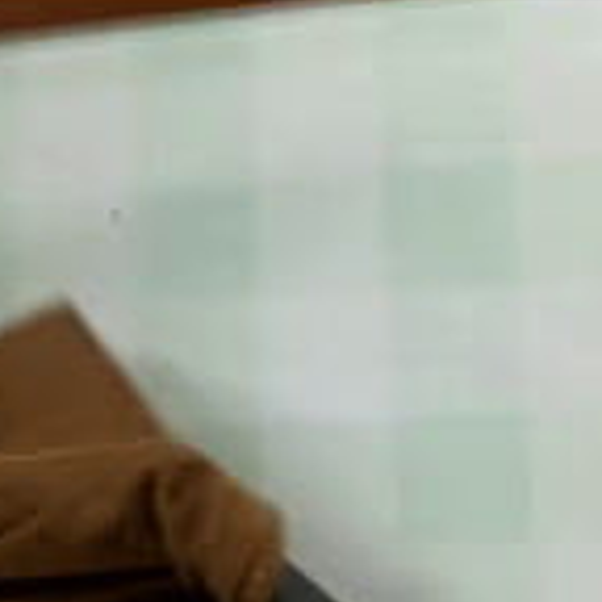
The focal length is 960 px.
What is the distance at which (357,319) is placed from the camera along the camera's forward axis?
0.283m

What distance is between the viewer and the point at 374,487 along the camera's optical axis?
0.272m

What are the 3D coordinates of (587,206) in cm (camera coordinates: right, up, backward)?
(8.1, 2.6, -28.3)

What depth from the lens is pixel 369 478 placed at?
0.273 metres

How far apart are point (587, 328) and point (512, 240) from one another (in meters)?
0.033

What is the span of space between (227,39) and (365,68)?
0.044 m

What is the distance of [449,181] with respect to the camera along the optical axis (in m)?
0.289

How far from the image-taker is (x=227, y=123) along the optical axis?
0.300m

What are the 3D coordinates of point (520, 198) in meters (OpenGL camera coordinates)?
(0.063, 0.029, -0.285)

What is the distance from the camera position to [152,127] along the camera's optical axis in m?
0.303

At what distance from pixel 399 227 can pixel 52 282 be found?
10.8 centimetres

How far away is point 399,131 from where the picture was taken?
0.964 ft

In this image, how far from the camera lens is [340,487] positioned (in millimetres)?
273

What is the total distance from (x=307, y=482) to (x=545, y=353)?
0.252ft

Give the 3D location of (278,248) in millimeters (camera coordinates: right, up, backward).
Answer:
(-7, 16, -297)

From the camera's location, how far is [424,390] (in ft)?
0.908

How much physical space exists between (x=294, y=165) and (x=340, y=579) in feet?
0.406

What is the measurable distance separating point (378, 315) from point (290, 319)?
26 millimetres
